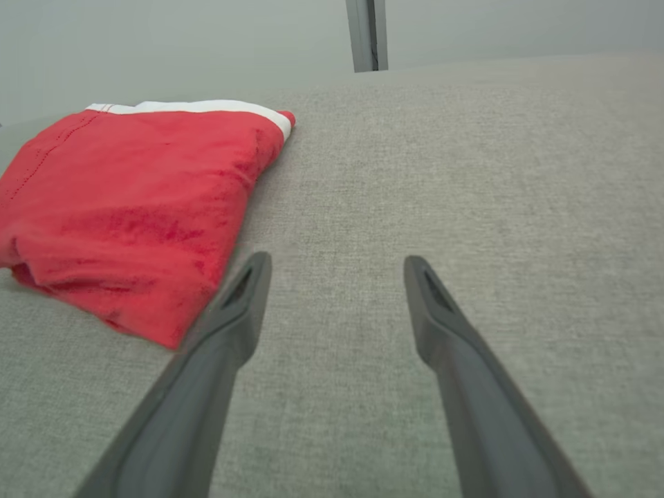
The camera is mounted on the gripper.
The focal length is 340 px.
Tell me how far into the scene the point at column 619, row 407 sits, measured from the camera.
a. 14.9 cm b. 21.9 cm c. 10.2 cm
c

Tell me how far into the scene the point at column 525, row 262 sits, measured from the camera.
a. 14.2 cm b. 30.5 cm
a

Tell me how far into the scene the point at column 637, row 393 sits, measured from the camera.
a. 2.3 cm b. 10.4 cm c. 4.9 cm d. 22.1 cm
b

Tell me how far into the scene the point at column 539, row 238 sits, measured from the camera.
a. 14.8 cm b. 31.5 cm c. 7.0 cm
a

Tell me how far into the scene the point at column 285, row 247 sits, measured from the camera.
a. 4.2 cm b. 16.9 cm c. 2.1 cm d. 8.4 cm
b

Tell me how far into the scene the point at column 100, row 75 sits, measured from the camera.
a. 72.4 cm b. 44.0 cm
a

